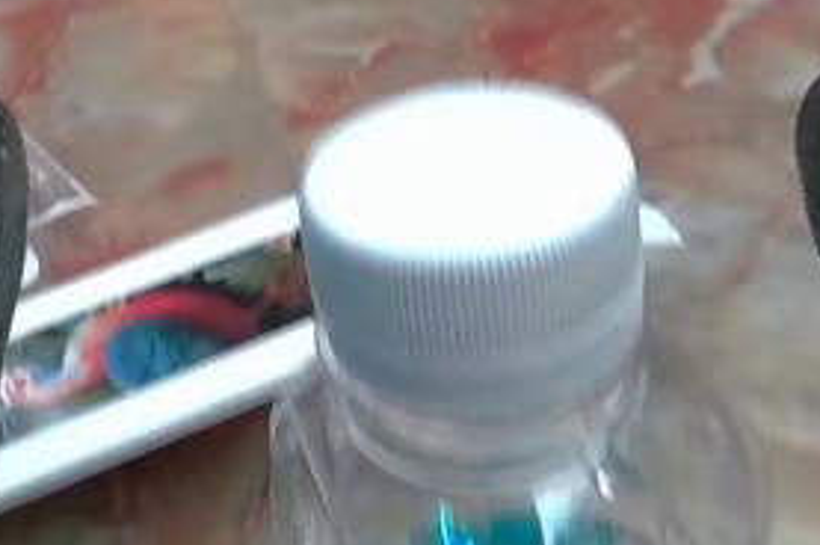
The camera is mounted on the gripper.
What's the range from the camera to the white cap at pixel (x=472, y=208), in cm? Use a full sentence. The camera is separated from the white cap at pixel (x=472, y=208) by 9.8 cm.
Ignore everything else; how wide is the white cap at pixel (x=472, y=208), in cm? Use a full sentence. The width of the white cap at pixel (x=472, y=208) is 2.8 cm.
